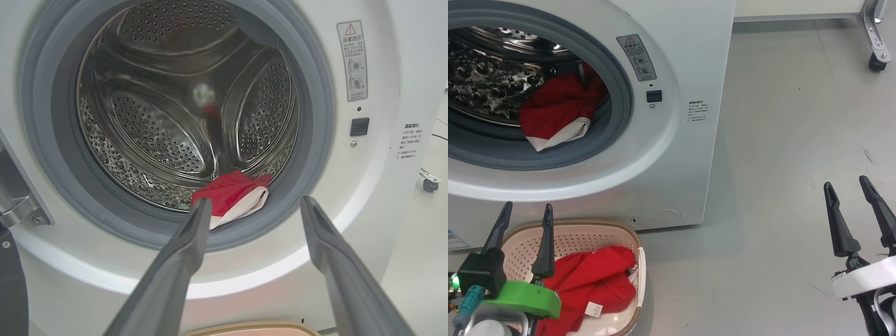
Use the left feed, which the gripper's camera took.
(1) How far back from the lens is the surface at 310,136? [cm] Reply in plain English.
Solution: The camera is separated from the surface at 310,136 by 25.5 cm.
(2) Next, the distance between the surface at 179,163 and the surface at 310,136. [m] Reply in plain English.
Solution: The segment joining the surface at 179,163 and the surface at 310,136 has a length of 0.431 m.
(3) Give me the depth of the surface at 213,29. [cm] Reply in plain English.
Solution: The surface at 213,29 is at a depth of 48.0 cm.
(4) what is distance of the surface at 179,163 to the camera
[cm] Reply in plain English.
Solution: Measured from the camera, the surface at 179,163 is 62.7 cm away.
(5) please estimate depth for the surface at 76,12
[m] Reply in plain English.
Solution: The camera is separated from the surface at 76,12 by 0.200 m.
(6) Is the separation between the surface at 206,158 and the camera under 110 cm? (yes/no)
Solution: yes
